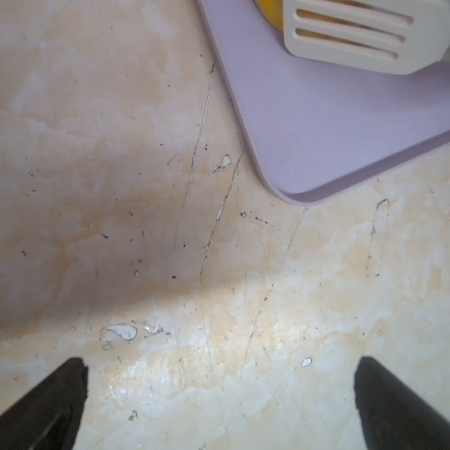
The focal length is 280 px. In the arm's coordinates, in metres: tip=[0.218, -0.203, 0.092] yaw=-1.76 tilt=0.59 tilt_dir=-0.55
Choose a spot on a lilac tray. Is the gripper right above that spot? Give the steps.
Lilac tray: pixel (333, 122)
Spot straight below the gripper: (186, 313)
Offset right in the image ~ 0.105 m
Offset up in the image ~ 0.123 m
Image right, in the arm's axes = (cos(yaw), sin(yaw)) = (cos(-1.76), sin(-1.76)) = (-0.188, -0.982)
Image up, in the arm's axes = (-sin(yaw), cos(yaw)) = (0.982, -0.188)
Move = offset right * image right + offset up * image up = 0.105 * (-0.188, -0.982) + 0.123 * (0.982, -0.188) = (0.101, -0.126) m
Target = tip + move = (0.218, -0.203) + (0.101, -0.126) = (0.319, -0.329) m
Length of the move = sqrt(0.101**2 + (-0.126)**2) = 0.161 m
Lined up (within 0.02 m)? 0.161 >= 0.02, so no
